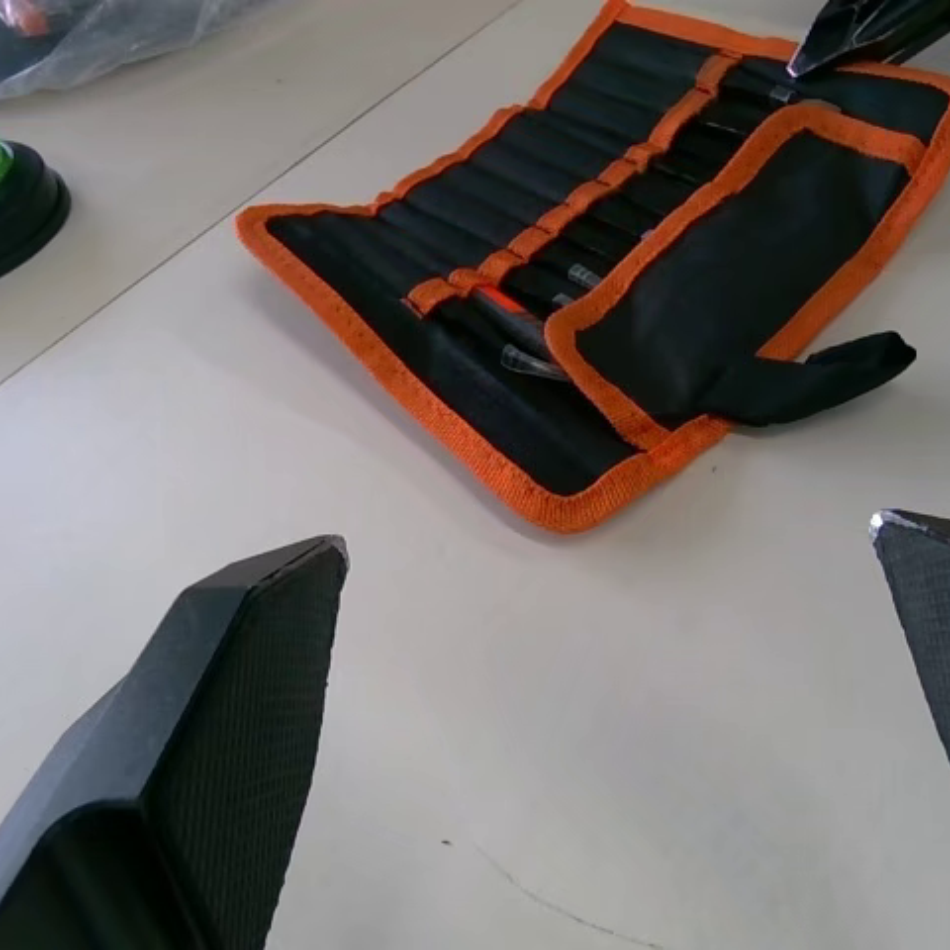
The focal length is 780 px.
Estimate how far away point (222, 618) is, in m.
0.069
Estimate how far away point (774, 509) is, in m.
0.197
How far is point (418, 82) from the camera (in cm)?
32.9
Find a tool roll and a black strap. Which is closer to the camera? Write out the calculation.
Tool roll: at (596, 287), depth ≈ 23.9 cm
Black strap: at (759, 390), depth ≈ 21.0 cm
Comparison: 21.0 < 23.9
Closer to the camera: black strap
